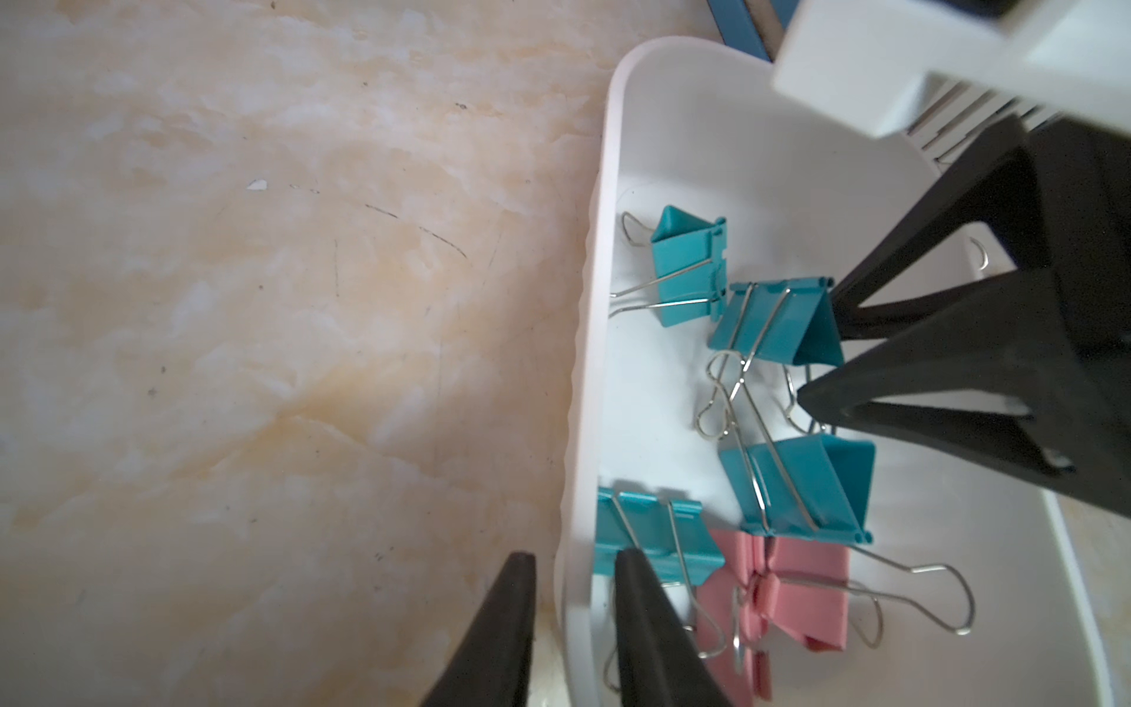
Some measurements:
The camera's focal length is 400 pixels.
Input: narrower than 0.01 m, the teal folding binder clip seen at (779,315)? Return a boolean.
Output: false
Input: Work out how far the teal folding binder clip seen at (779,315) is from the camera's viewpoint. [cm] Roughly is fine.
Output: 16
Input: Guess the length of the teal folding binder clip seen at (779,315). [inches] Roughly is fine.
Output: 2
